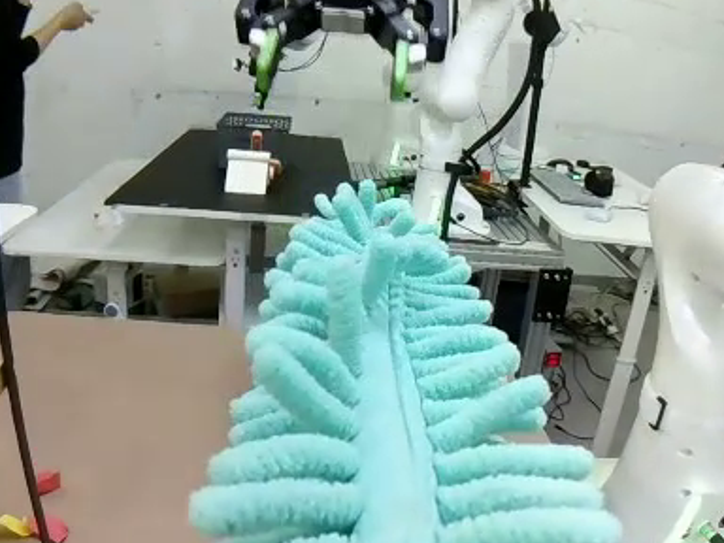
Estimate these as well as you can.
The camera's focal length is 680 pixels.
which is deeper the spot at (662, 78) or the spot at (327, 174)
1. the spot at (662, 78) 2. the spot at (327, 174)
1

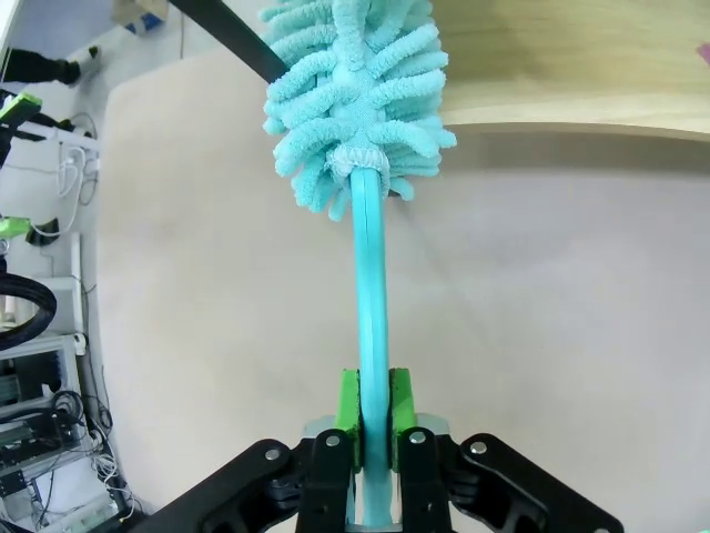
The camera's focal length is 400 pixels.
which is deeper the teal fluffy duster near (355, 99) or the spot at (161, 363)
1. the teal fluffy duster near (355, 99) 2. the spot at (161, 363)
2

